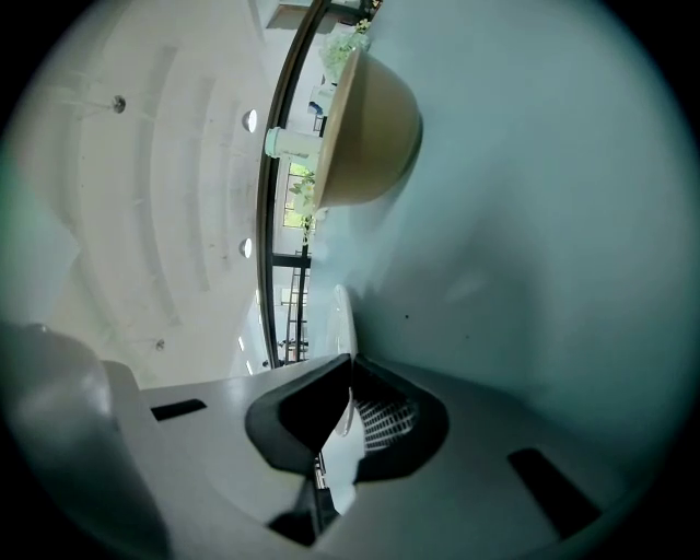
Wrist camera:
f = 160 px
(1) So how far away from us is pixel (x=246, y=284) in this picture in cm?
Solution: 488
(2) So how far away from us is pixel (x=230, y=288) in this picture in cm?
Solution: 439
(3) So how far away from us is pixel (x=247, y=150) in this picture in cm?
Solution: 397
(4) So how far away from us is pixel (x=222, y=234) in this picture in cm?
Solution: 404
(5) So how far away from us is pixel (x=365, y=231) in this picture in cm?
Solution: 15
